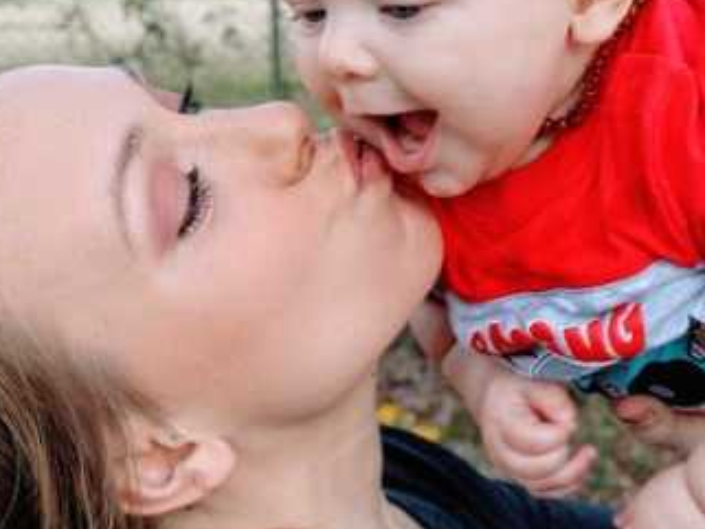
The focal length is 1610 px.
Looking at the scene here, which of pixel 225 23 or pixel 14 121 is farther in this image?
pixel 225 23

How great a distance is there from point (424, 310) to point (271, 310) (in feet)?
1.27

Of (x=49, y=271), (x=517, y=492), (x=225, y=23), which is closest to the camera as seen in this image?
(x=49, y=271)

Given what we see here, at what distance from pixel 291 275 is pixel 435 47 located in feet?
0.74

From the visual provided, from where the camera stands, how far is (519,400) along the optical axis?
1584 millimetres

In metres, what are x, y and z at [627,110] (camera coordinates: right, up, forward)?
(0.24, 0.13, 1.39)

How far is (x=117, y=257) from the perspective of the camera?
1.35m

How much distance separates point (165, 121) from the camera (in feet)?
4.66

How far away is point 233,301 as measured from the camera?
1350 mm

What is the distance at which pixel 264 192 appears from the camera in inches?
54.0

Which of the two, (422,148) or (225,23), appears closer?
(422,148)

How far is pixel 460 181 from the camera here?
141 cm

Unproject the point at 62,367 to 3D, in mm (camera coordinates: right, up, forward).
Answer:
(-239, -86, 1378)

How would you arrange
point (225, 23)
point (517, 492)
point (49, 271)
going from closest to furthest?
point (49, 271) < point (517, 492) < point (225, 23)

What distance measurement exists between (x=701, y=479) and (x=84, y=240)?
0.57 m

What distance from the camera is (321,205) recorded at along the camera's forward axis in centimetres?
138

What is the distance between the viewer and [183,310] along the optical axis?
1353 millimetres

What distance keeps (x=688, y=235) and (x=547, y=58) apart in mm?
197

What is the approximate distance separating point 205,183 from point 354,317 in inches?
6.7

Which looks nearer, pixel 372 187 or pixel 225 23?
pixel 372 187

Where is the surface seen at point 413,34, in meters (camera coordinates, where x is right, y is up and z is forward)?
(0.05, 0.19, 1.34)

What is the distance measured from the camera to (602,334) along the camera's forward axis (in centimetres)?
146

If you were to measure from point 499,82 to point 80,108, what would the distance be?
14.1 inches
